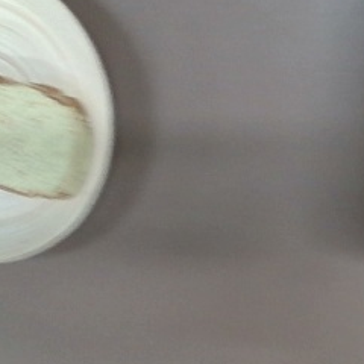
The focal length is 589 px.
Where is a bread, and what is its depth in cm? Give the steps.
Location: (21, 134)
Edges: (8, 189), (35, 85)
Size in pixels = √((35 - 8)² + (189 - 85)²) = 107 px
True size ≈ 10.8 cm
Depth = focal length × true size / size in pixels = 589 × 10.8 / 107 = 59.5 cm
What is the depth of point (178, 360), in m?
0.653
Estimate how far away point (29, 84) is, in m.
0.574
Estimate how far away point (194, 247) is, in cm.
61.7
